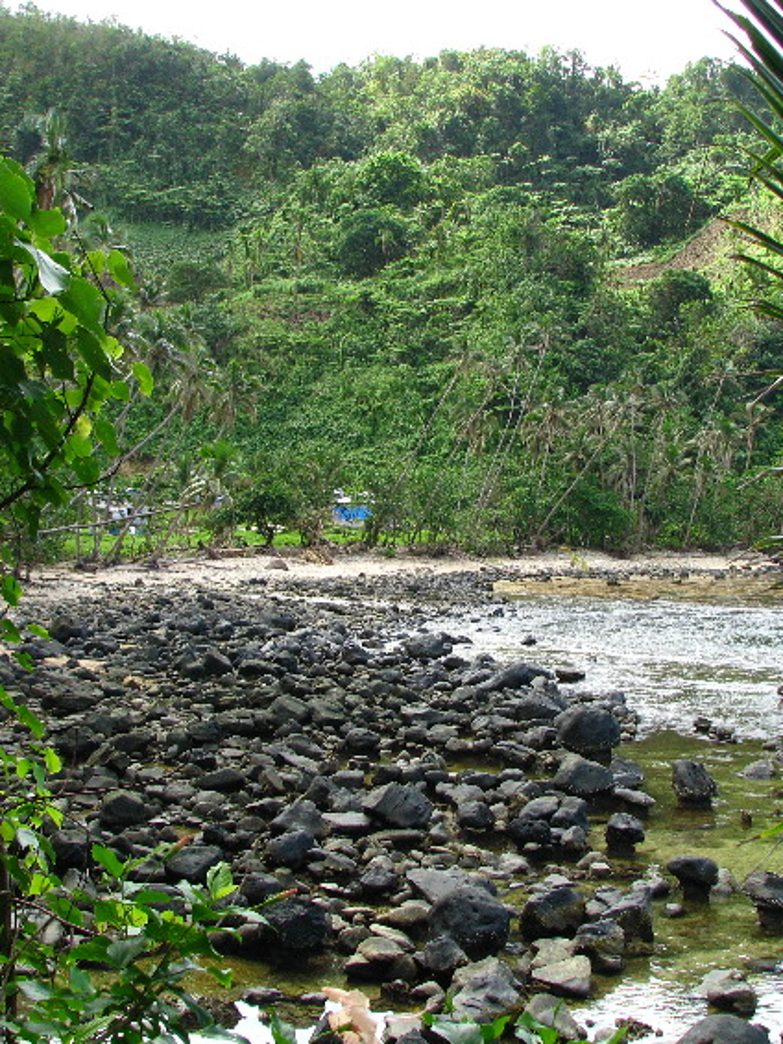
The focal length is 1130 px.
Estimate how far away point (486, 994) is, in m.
4.32
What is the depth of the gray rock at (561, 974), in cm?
462.5
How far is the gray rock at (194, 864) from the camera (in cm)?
549.2
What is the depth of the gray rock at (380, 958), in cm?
474.2
